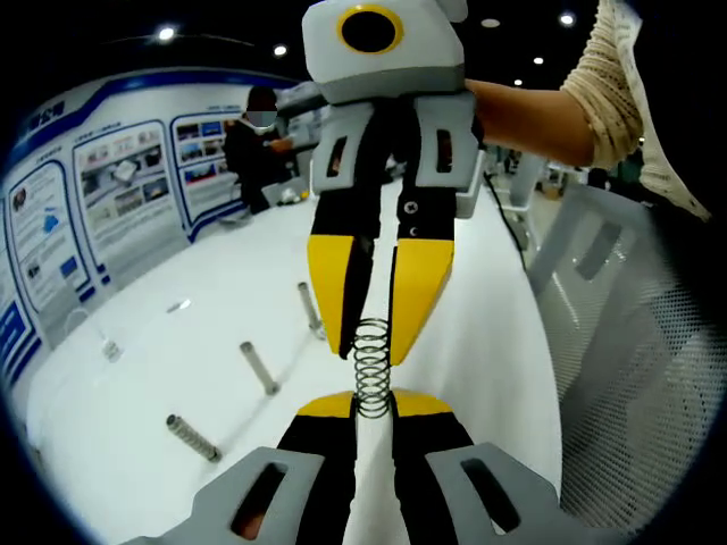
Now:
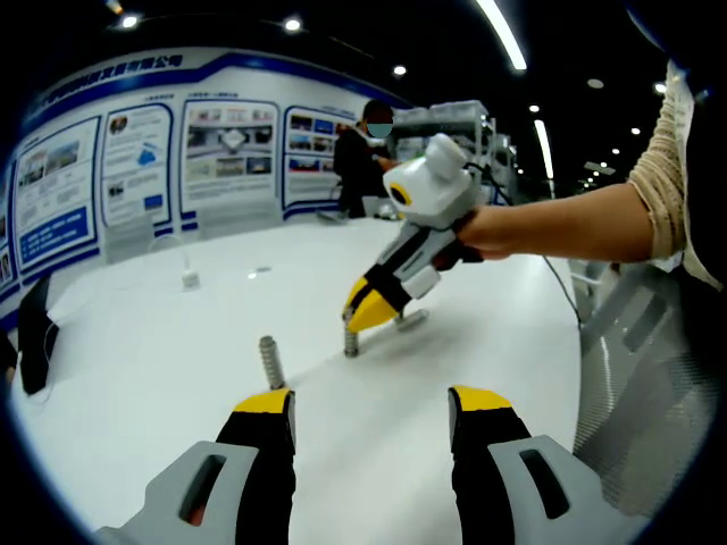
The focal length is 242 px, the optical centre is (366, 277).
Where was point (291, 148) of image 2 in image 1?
[183, 160]
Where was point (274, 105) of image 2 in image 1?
[158, 121]
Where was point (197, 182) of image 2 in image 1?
[102, 228]
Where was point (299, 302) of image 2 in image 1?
[210, 337]
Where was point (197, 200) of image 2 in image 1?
[107, 247]
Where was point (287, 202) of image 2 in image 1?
[193, 217]
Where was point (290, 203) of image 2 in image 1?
[195, 217]
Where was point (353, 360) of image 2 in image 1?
[277, 398]
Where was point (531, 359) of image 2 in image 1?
[481, 326]
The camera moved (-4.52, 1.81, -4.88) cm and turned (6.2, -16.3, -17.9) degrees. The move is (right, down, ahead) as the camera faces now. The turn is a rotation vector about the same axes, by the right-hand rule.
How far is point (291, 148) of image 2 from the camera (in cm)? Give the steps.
In image 1: (183, 160)
Lens distortion: too large to triangulate
Depth: about 206.0 cm
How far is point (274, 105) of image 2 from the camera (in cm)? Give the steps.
In image 1: (158, 121)
Lens distortion: too large to triangulate
Depth: about 175.5 cm
